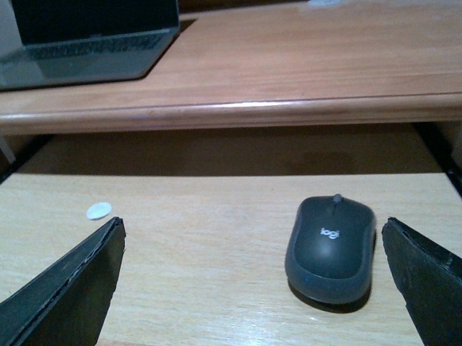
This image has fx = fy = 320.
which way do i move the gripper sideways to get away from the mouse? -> left
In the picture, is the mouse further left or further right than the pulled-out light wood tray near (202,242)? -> right
